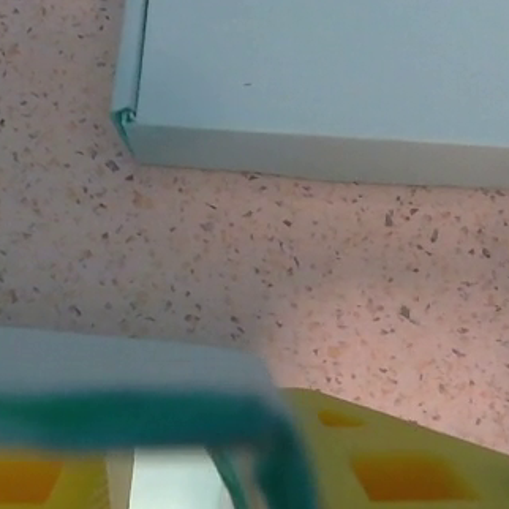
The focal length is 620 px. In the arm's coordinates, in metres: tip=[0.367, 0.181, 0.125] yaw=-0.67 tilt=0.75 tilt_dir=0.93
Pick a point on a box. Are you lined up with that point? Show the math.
Box: pixel (351, 13)
Where the gripper would land if lowered vertically: (211, 395)
Offset right in the picture ≈ 0.044 m
Offset up in the picture ≈ 0.112 m
Picture right, in the arm's axes = (cos(yaw), sin(yaw)) = (cos(-0.67), sin(-0.67)) = (0.784, -0.621)
Picture up, in the arm's axes = (-sin(yaw), cos(yaw)) = (0.621, 0.784)
Move = offset right × picture right + offset up × picture up = 0.044 × (0.784, -0.621) + 0.112 × (0.621, 0.784) = (0.104, 0.060) m
Goal = tip + move = (0.367, 0.181) + (0.104, 0.060) = (0.471, 0.241) m
Distance to move = √(0.104² + 0.060²) = 0.120 m
Lined up (within 0.02 m)? 0.120 ≥ 0.02, so no
